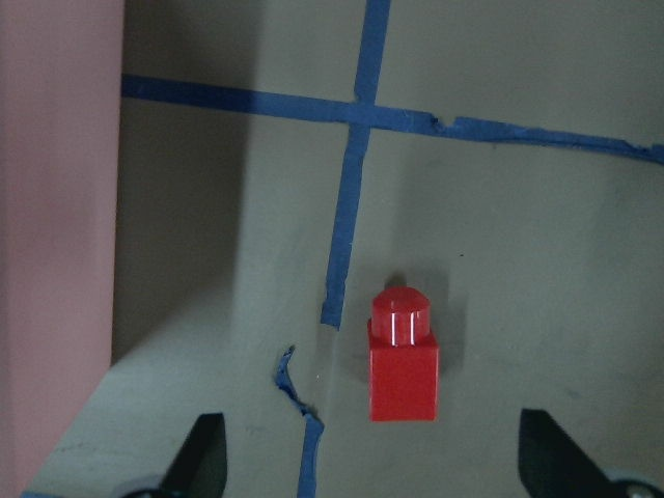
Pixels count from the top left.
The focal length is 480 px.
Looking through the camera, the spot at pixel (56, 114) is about 0.16 metres away.
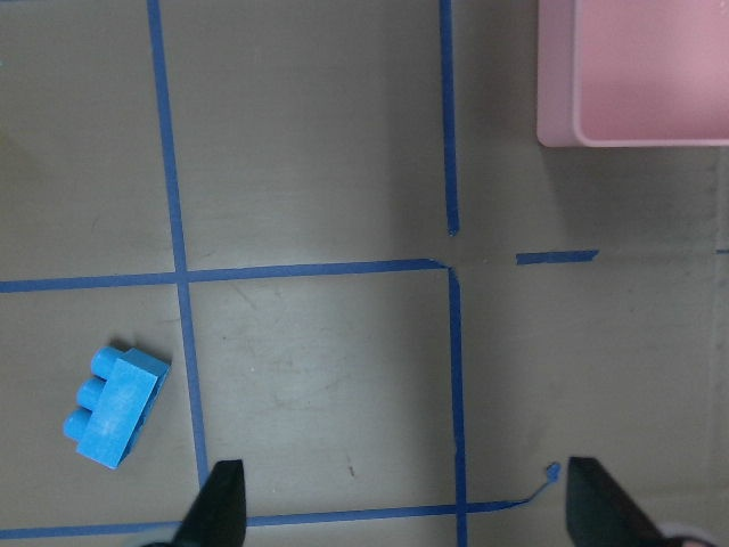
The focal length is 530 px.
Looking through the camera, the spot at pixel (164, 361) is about 0.48 metres away.
